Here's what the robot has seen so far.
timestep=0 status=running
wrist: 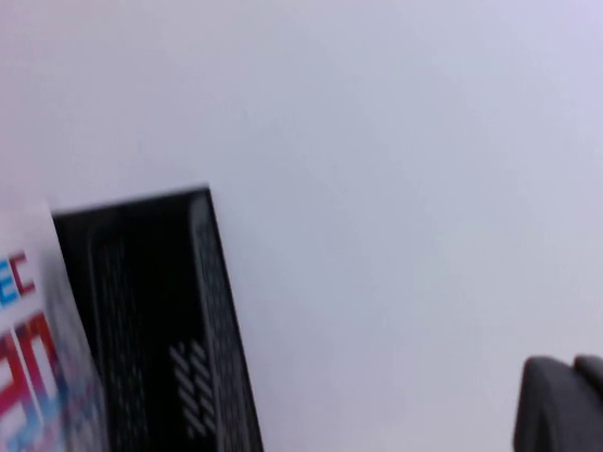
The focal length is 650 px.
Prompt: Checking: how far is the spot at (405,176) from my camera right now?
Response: ~478 millimeters

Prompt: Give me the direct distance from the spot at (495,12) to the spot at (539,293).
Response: ~204 millimeters

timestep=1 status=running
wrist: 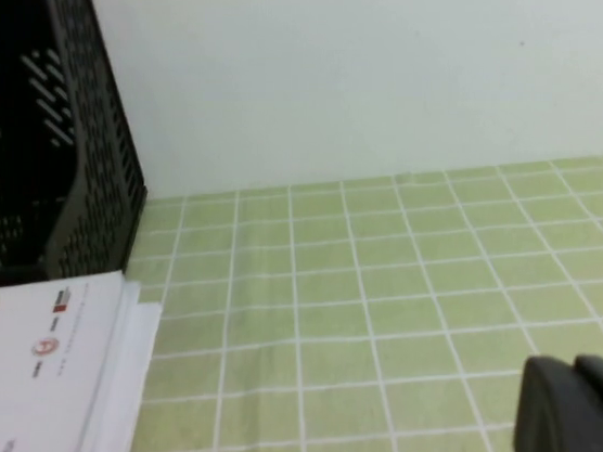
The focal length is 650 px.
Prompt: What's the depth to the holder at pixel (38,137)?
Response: ~536 millimeters

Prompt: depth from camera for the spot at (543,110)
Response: ~546 millimeters

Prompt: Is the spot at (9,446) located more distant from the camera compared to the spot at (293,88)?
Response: No

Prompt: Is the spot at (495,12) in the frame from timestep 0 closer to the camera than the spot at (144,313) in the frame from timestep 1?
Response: No

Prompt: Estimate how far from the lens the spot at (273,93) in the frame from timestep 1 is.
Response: ~524 millimeters

